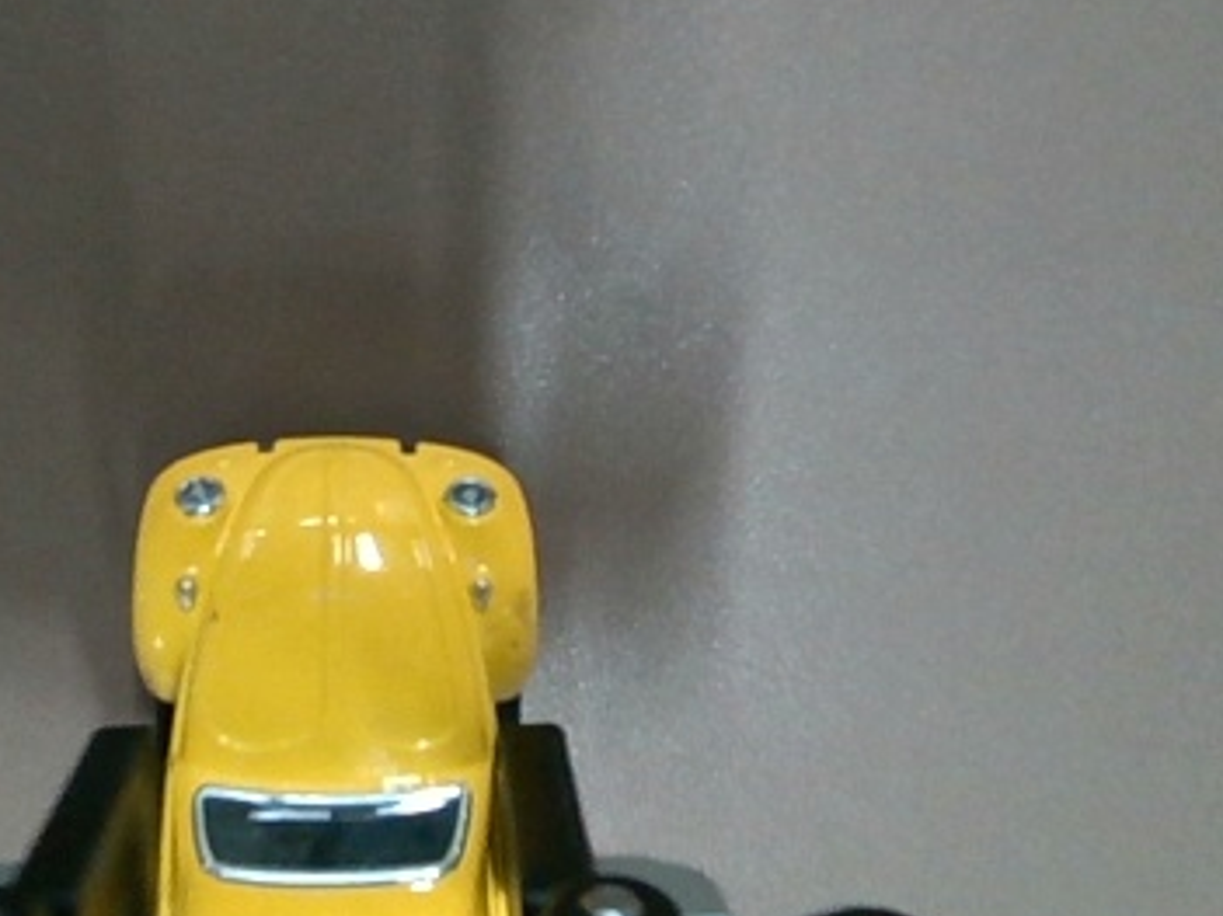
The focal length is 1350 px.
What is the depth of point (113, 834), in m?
0.136
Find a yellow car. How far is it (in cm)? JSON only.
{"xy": [329, 586], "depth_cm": 14.1}
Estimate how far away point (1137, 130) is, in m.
0.164
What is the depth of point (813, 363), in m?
0.166
